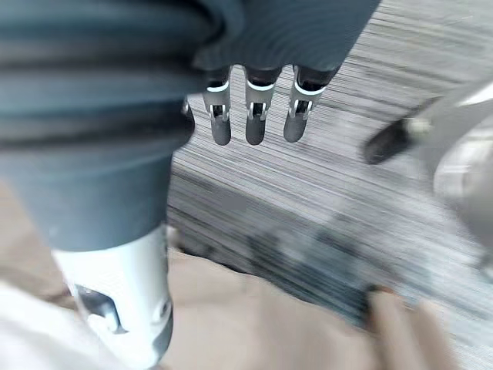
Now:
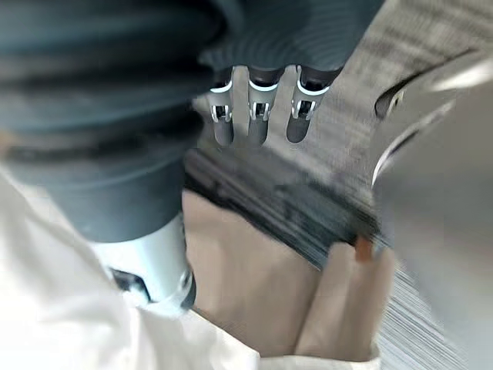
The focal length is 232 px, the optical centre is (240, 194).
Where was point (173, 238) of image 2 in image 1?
on the gripper
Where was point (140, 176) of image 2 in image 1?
on the gripper
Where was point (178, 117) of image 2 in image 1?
on the gripper
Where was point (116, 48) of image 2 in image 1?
on the gripper
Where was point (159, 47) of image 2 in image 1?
on the gripper
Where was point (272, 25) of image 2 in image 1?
on the gripper
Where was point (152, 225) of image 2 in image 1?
on the gripper
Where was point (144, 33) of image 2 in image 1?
on the gripper
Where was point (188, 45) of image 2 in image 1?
on the gripper
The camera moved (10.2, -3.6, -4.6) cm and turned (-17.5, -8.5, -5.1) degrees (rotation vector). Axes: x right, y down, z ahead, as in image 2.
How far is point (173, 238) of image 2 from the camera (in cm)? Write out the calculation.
Match in image 1: it moves with the camera, so can't triangulate
Depth by eye ≈ 8.6 cm
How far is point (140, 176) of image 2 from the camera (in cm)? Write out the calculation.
Match in image 1: it moves with the camera, so can't triangulate
Depth by eye ≈ 6.2 cm
